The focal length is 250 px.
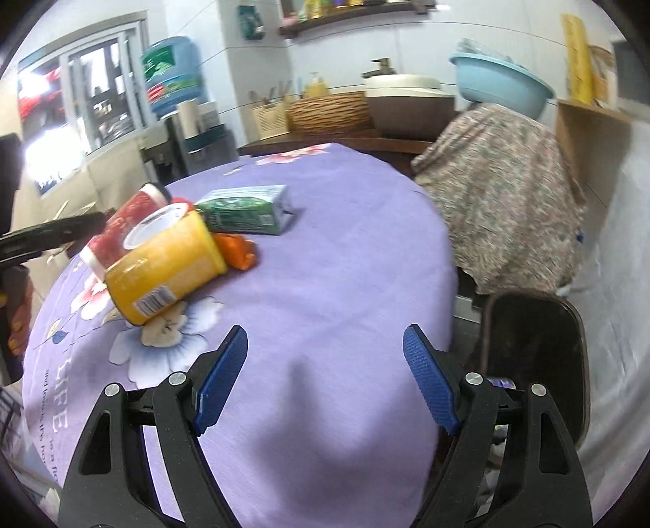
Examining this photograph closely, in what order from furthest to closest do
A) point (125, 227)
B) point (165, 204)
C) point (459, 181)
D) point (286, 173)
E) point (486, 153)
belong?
point (459, 181)
point (486, 153)
point (286, 173)
point (165, 204)
point (125, 227)

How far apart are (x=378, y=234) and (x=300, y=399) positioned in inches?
6.36

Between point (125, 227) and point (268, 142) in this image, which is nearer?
point (125, 227)

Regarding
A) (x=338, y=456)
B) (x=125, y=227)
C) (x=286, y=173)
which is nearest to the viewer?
(x=338, y=456)

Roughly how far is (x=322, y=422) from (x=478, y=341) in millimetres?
303

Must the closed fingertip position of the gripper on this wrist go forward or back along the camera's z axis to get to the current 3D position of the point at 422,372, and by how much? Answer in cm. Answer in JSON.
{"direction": "back", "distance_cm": 4.0}

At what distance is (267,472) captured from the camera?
9.7 cm

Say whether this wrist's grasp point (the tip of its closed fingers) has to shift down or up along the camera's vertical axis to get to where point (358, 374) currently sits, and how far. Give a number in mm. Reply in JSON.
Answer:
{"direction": "down", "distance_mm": 31}

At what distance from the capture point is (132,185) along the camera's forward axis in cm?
94.6

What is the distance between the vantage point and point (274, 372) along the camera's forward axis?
0.486 ft

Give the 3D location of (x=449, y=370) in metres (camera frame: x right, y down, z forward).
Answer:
(0.045, 0.039, 0.075)

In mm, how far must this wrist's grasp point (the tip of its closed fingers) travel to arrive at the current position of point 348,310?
52

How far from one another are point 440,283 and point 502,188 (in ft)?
1.760

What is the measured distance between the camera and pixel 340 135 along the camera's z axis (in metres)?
0.723

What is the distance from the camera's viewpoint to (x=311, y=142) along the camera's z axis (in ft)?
2.478

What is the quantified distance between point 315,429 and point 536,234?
74.4 cm

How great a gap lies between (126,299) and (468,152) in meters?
0.709

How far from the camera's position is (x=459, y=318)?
0.904 metres

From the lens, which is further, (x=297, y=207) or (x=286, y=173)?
(x=286, y=173)

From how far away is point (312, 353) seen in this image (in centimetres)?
15.6

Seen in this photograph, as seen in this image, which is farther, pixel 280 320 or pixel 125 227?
pixel 125 227

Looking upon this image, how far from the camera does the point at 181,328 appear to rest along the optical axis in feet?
0.615

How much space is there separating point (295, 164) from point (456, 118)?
45.9 cm

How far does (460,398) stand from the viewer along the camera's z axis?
0.064 meters

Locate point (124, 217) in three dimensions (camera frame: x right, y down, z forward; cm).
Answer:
(-30.6, -7.0, 28.8)

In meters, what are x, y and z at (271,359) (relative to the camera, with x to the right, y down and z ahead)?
(-0.036, 0.065, 0.156)

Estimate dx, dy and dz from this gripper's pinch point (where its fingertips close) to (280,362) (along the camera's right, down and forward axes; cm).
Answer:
(-3.0, 2.9, 2.4)
